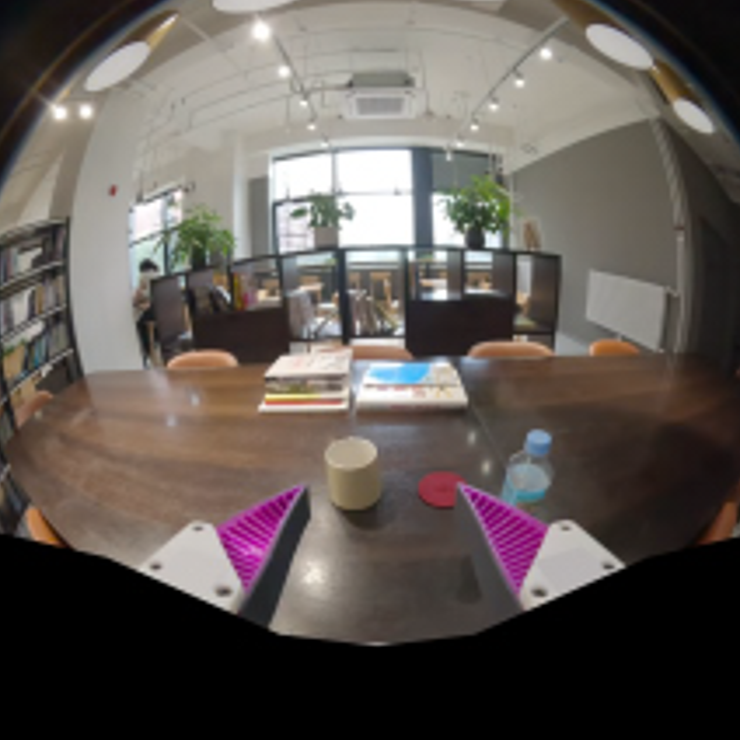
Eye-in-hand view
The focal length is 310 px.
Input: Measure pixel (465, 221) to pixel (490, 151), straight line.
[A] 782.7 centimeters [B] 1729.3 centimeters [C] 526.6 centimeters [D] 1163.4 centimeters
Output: [C] 526.6 centimeters
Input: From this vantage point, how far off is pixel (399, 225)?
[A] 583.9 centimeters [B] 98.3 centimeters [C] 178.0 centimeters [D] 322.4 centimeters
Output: [A] 583.9 centimeters
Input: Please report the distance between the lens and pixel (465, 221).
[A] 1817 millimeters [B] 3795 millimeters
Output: [A] 1817 millimeters
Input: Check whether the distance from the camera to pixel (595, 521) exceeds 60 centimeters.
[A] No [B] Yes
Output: [A] No
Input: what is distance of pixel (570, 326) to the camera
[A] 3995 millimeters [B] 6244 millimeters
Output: [A] 3995 millimeters
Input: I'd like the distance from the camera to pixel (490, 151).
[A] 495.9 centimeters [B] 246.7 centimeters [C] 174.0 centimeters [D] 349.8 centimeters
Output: [A] 495.9 centimeters
